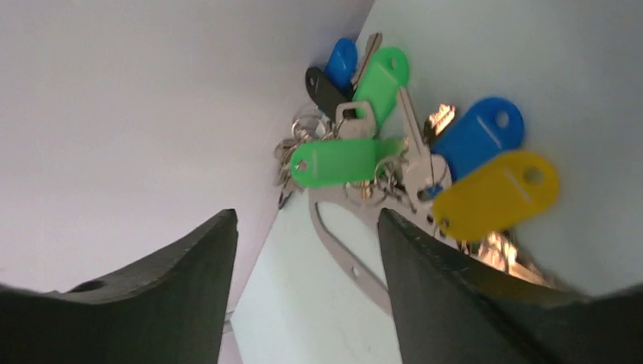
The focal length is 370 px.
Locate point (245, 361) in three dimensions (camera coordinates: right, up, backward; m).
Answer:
(-0.126, -0.298, -0.614)

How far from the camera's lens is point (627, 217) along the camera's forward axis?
10.2 centimetres

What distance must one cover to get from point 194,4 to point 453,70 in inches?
4.29

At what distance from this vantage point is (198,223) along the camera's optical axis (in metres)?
0.33

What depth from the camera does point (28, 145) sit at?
0.583ft

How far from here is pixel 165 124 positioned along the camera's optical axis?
20.6 cm

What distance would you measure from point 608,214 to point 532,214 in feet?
0.07

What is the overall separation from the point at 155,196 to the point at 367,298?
0.16m

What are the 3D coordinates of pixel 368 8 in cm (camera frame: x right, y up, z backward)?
(2.4, 8.8, -18.6)

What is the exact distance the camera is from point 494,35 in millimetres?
125

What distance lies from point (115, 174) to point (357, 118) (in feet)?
0.50

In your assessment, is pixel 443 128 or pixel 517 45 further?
pixel 443 128

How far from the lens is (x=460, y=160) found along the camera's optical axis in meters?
0.14

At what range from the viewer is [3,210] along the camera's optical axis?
0.689 ft

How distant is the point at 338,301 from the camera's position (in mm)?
265

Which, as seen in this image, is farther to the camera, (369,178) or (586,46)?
(369,178)

